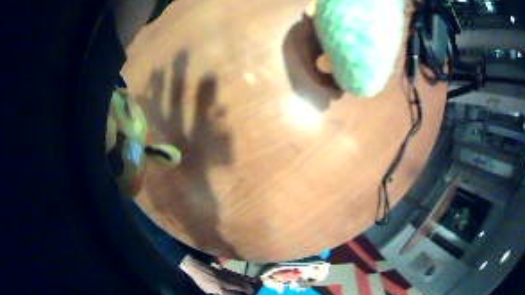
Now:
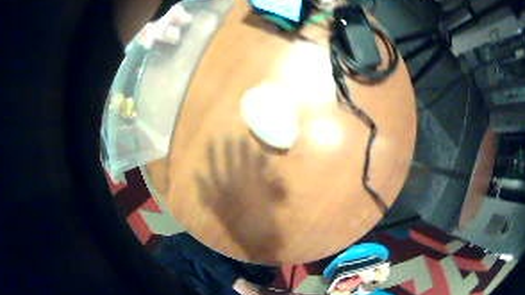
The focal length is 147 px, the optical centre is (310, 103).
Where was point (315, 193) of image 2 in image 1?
[336, 181]
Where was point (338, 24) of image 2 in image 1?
[426, 6]
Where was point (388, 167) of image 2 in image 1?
[406, 171]
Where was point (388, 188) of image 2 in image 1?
[395, 194]
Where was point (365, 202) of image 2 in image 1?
[370, 205]
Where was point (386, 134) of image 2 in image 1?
[419, 137]
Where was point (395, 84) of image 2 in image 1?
[439, 93]
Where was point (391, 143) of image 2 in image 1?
[418, 148]
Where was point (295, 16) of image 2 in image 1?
out of view
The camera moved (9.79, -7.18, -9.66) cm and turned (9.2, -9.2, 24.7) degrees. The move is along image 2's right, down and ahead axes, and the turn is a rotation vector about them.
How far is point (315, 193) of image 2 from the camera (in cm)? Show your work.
Same point in image 1: (336, 181)
Lens distortion: too large to triangulate
Depth by eye ~ 24.6 cm
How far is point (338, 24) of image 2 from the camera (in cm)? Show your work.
Same point in image 1: (426, 6)
Lens distortion: too large to triangulate
Depth by eye ~ 27.4 cm
